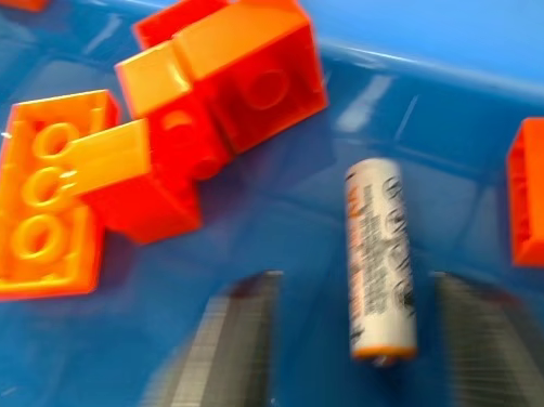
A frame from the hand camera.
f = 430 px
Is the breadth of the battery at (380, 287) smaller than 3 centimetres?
yes
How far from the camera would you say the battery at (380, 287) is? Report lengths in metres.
about 0.100 metres
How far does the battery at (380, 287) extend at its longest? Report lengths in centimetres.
about 5.3 centimetres
